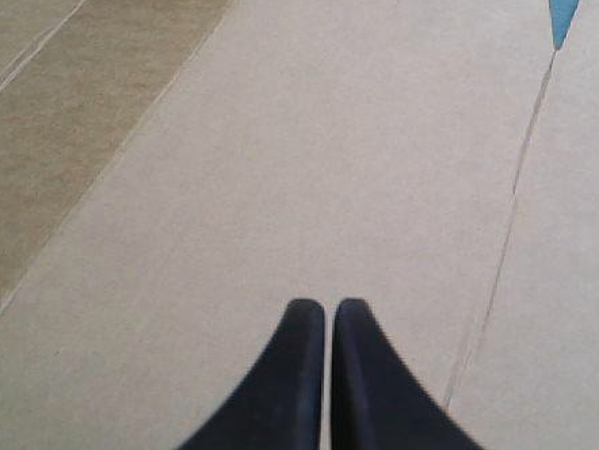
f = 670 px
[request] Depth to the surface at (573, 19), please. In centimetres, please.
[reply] around 37.7 cm
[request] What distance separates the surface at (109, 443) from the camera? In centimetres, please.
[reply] around 25.7 cm
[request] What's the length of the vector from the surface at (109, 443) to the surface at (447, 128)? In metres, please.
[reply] around 0.210 m
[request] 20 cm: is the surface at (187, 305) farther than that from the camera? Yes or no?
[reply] yes
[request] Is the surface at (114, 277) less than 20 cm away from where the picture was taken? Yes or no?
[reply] no
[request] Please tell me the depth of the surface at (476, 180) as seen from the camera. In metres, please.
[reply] around 0.318 m
